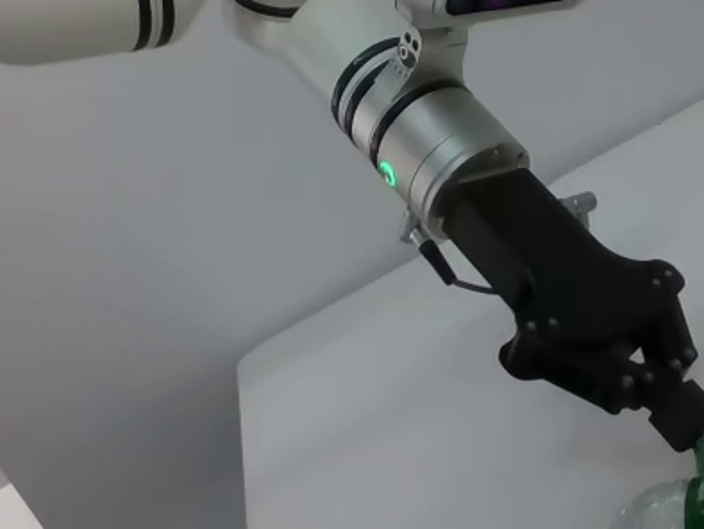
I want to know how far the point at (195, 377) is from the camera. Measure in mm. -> 902 mm from the camera.
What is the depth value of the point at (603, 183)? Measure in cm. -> 84.1 cm.
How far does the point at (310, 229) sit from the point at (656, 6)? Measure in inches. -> About 13.6 in apart.
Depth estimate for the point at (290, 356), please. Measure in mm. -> Around 835 mm.
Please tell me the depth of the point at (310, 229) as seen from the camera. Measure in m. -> It's about 0.890 m away.
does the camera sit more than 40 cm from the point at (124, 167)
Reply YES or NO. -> YES
